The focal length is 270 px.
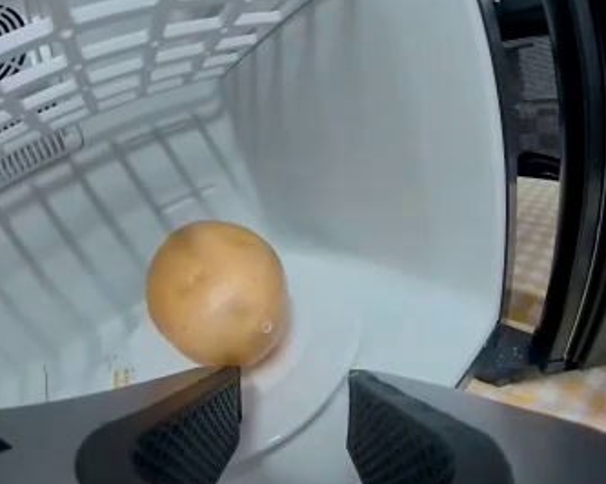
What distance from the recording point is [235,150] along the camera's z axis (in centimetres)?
23.3

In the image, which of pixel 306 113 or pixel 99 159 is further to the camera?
pixel 99 159

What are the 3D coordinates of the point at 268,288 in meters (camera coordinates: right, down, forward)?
(-0.015, 0.020, 0.117)

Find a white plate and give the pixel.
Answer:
[323,353]

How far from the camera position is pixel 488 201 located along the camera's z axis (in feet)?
0.341

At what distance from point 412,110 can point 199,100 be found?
18.0cm

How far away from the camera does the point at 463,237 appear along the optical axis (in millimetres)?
121

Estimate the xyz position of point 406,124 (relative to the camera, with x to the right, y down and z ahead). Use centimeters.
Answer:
(4.7, -5.2, 11.4)

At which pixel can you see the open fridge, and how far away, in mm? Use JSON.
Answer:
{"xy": [432, 144], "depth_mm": 110}

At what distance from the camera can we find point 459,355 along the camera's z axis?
0.384 ft

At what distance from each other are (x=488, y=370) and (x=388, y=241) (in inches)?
3.76

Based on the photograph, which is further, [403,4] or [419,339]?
[419,339]

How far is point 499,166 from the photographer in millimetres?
95

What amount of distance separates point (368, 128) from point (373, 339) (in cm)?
10.8

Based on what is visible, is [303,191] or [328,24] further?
[303,191]

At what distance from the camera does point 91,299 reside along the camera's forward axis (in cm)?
19.0

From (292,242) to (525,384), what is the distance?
0.653 feet

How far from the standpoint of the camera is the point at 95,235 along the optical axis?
185mm

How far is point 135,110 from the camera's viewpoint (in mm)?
183
